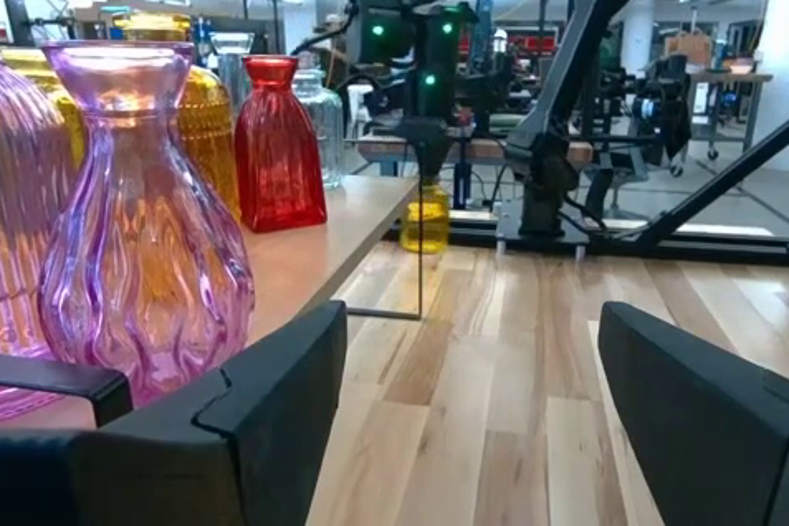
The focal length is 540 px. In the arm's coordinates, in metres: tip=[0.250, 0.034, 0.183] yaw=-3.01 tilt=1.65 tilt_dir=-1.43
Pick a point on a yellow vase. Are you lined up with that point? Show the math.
Yellow vase: pixel (205, 123)
Going straight down, the gripper lands: below the picture
Gap right in the picture ≈ -0.125 m
Gap up in the picture ≈ 0.172 m
Picture right, in the arm's axes = (cos(yaw), sin(yaw)) = (cos(-3.01), sin(-3.01)) = (-0.991, -0.131)
Picture up, in the arm's axes = (-sin(yaw), cos(yaw)) = (0.131, -0.991)
Move = gap right · picture right + gap up · picture up = -0.125 · (-0.991, -0.131) + 0.172 · (0.131, -0.991) = (0.146, -0.154) m
Target = tip + move = (0.250, 0.034) + (0.146, -0.154) = (0.396, -0.120) m
Length of the move = √(0.146² + (-0.154)²) = 0.212 m
Lined up (within 0.02 m)? 0.212 ≥ 0.02, so no
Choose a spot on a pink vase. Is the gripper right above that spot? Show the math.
Pink vase: pixel (148, 296)
Going straight down, the gripper lands: below the picture
Gap right in the picture ≈ -0.091 m
Gap up in the picture ≈ 0.041 m
Picture right, in the arm's axes = (cos(yaw), sin(yaw)) = (cos(-3.01), sin(-3.01)) = (-0.991, -0.131)
Picture up, in the arm's axes = (-sin(yaw), cos(yaw)) = (0.131, -0.991)
Move = gap right · picture right + gap up · picture up = -0.091 · (-0.991, -0.131) + 0.041 · (0.131, -0.991) = (0.096, -0.029) m
Target = tip + move = (0.250, 0.034) + (0.096, -0.029) = (0.346, 0.005) m
Length of the move = √(0.096² + (-0.029)²) = 0.100 m
Lined up (within 0.02 m)? 0.100 ≥ 0.02, so no
